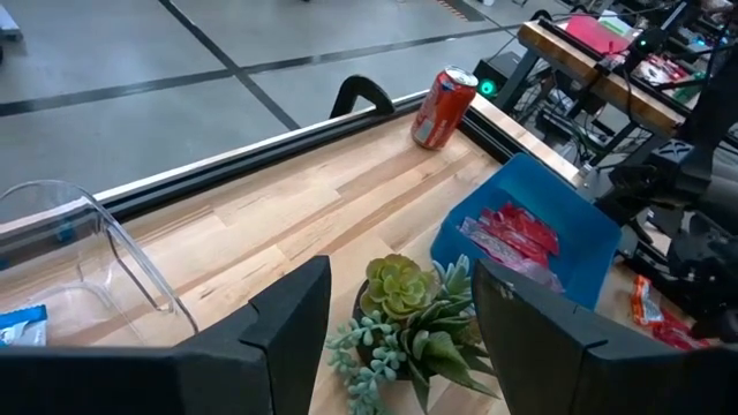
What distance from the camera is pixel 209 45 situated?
2180mm

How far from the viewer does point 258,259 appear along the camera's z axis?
1.246 ft

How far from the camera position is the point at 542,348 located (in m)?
0.070

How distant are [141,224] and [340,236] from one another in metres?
0.203

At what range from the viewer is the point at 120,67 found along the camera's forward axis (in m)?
1.790

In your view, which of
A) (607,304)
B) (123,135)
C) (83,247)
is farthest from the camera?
(123,135)

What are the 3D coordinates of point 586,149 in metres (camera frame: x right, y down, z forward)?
(1.390, -0.398, 2.400)

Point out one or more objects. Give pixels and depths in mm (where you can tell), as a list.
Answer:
- small plant (409,317): 301 mm
- blue-and-white sweet (23,326): 263 mm
- clear container (110,247)

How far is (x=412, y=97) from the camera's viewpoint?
0.685 metres

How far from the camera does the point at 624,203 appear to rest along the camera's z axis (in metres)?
0.577

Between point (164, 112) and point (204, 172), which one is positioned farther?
point (164, 112)

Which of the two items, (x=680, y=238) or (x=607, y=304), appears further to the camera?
(x=607, y=304)

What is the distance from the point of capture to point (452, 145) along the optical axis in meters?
0.655

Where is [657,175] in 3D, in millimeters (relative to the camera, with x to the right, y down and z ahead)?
(401, -49, 518)

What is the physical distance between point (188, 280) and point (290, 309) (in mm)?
312

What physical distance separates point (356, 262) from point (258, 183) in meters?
0.150

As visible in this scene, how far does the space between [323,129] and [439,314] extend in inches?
13.06

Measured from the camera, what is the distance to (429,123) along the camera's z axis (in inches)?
23.14
